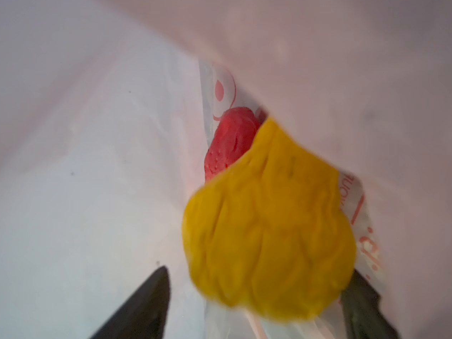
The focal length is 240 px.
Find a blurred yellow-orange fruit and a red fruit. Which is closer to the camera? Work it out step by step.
Blurred yellow-orange fruit: pixel (268, 227), depth ~ 7.8 cm
Red fruit: pixel (232, 141), depth ~ 16.1 cm
Comparison: 7.8 < 16.1
Closer to the camera: blurred yellow-orange fruit
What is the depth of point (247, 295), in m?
0.072
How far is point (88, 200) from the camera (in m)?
0.341
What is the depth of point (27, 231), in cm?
35.9
